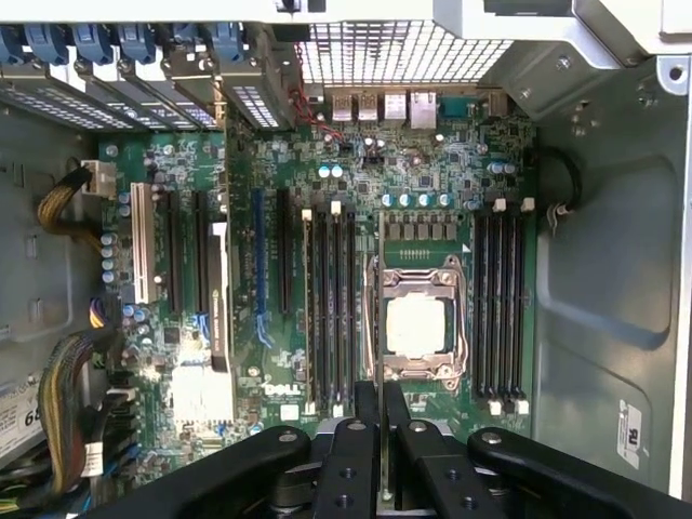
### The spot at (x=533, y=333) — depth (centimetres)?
31.9 centimetres

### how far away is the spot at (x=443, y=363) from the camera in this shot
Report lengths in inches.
12.5 inches

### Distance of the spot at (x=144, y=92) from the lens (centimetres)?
22.7 centimetres

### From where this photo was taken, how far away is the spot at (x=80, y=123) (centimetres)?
28.2 centimetres

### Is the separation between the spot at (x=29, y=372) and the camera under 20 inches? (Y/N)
Y

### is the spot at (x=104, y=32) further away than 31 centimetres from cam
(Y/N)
N

